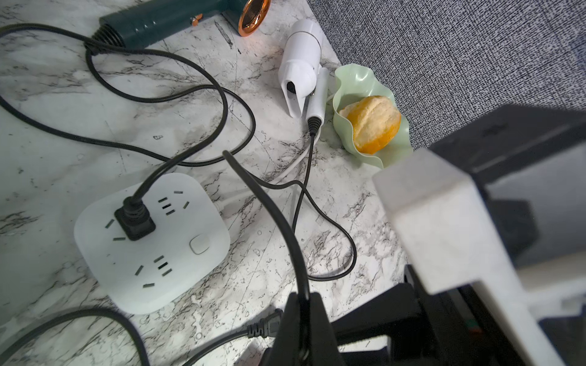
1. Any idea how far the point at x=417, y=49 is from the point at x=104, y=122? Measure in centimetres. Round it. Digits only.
57
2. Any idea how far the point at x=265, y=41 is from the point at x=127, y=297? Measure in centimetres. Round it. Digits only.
40
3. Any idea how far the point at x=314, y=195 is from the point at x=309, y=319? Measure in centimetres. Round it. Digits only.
26
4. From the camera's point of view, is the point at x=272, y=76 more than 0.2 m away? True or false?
true
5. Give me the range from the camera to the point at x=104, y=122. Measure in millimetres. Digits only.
201
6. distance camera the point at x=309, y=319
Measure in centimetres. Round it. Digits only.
7
